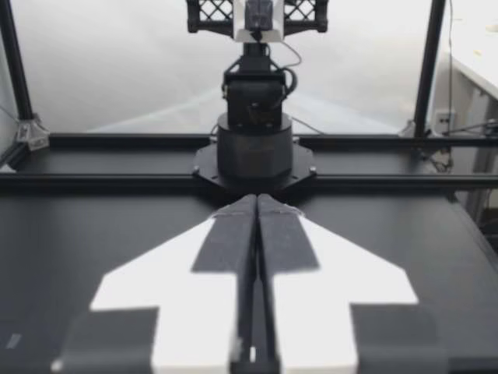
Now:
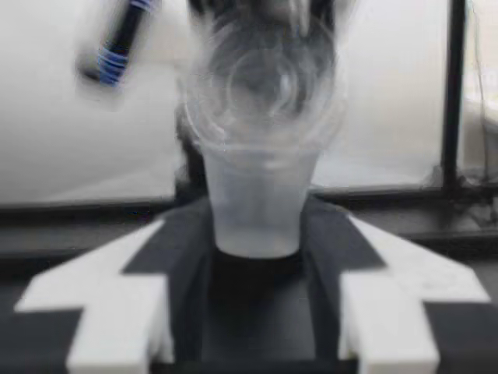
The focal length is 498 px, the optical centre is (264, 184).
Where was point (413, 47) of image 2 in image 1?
[402, 23]
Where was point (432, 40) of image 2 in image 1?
[417, 19]
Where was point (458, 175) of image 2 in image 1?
[426, 129]
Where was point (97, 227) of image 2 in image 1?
[149, 155]
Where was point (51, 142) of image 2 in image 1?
[102, 81]
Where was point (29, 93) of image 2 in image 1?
[86, 41]
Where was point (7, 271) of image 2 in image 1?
[93, 186]
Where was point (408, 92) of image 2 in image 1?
[395, 59]
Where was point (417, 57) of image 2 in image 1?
[404, 31]
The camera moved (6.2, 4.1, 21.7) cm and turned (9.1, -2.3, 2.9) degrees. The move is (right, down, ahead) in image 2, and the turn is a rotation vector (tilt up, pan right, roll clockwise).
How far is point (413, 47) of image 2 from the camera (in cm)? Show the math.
Same point in image 1: (402, 23)
Lens distortion: small
With the camera's turn undone = (402, 23) rotated by (-9.1, 2.3, -2.9) degrees = (412, 98)
Shift in y = 98 - 47 = 51 px
Pixels from centre = 98 - 184 = -86 px
Depth = (focal length * move down - pixels from centre * move ahead) / shift = (498 * 4.1 - (-86) * 21.7) / 51 = (2041.8 - (-1866.2)) / 51 = 3908 / 51 = 76.6 cm
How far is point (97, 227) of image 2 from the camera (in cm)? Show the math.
Same point in image 1: (149, 155)
Lens distortion: small
With the camera's turn undone = (149, 155) rotated by (-9.1, 2.3, -2.9) degrees = (170, 240)
Shift in x = 170 - 97 = 73 px
Pixels from centre = 170 - 264 = -94 px
Depth = (focal length * move right - pixels from centre * move ahead) / shift = (498 * 6.2 - (-94) * 21.7) / 73 = (3087.6 - (-2039.8)) / 73 = 5127.4 / 73 = 70.2 cm
